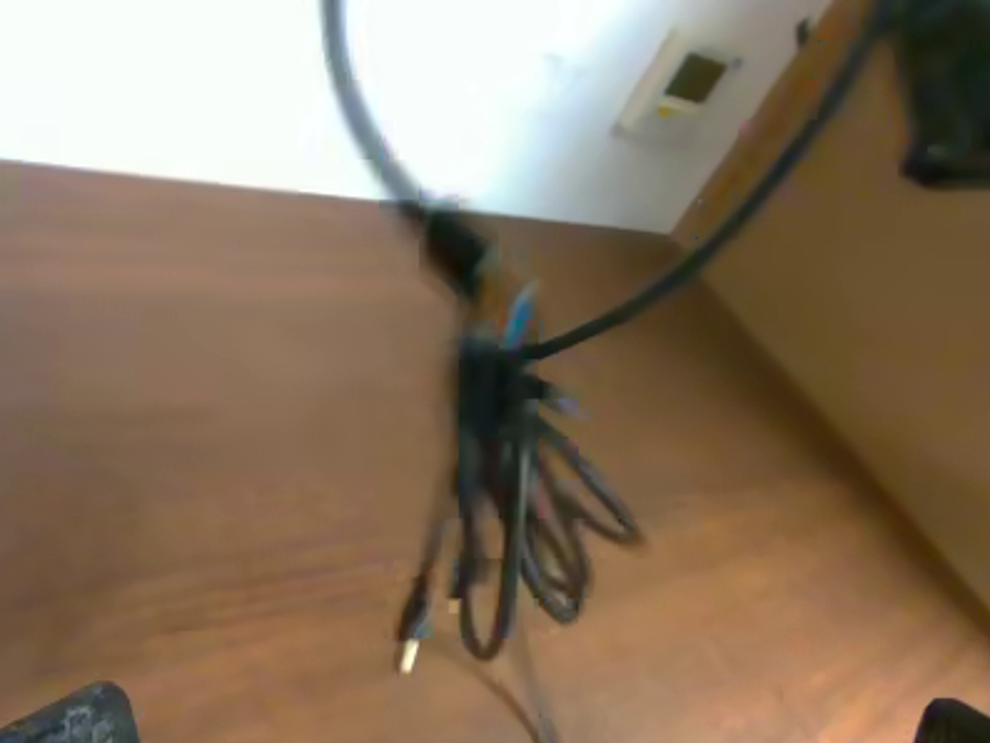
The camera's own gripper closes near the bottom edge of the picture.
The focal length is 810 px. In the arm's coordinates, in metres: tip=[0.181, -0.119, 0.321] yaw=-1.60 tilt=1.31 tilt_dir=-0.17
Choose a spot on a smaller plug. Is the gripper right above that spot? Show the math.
Smaller plug: at (420, 609)
Spot straight below the gripper: below the image
Gap right in the image ≈ 0.092 m
Gap up in the image ≈ 0.260 m
Image right, in the arm's axes = (cos(yaw), sin(yaw)) = (cos(-1.60), sin(-1.60)) = (-0.029, -1.000)
Image up, in the arm's axes = (-sin(yaw), cos(yaw)) = (1.000, -0.029)
Move = gap right · image right + gap up · image up = 0.092 · (-0.029, -1.000) + 0.260 · (1.000, -0.029) = (0.257, -0.100) m
Target = tip + move = (0.181, -0.119) + (0.257, -0.100) = (0.438, -0.219) m
Distance to move = √(0.257² + (-0.100)²) = 0.276 m
Lined up (within 0.02 m)? 0.276 ≥ 0.02, so no
